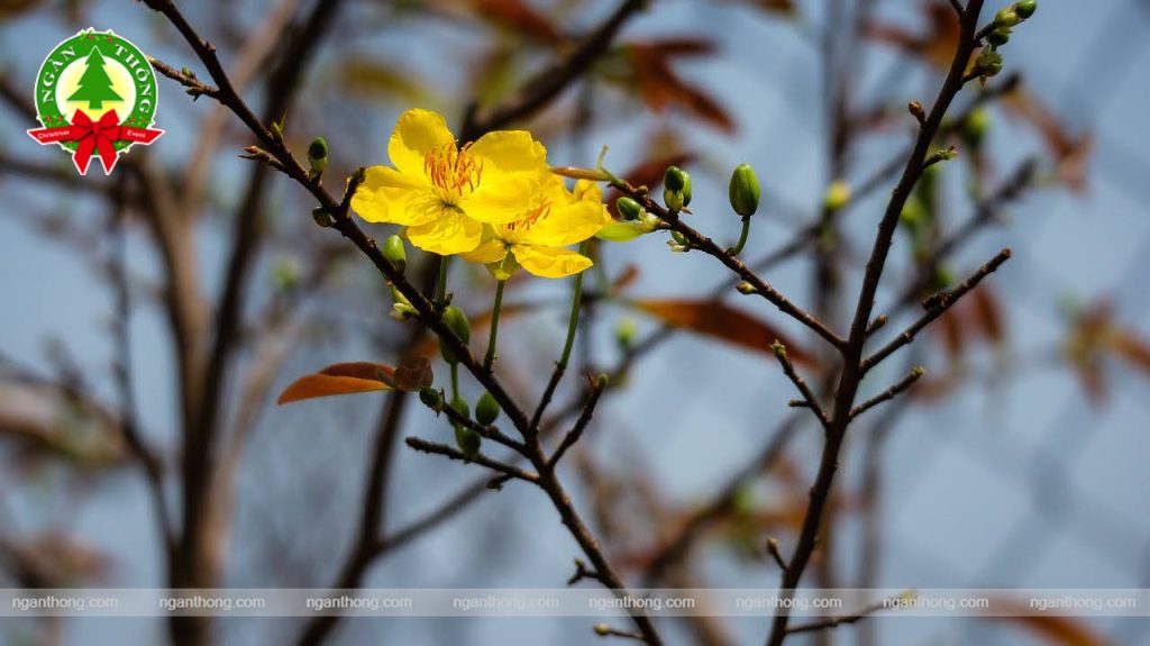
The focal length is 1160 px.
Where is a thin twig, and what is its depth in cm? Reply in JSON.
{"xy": [937, 309], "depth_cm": 20.9}
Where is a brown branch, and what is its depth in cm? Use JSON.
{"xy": [729, 261], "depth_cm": 20.8}
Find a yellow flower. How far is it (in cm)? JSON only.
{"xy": [450, 183], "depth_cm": 23.9}
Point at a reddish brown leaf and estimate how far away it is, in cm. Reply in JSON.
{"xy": [722, 325], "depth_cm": 29.0}
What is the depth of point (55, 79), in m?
0.309
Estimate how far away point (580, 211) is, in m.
0.225
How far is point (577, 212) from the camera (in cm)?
22.5
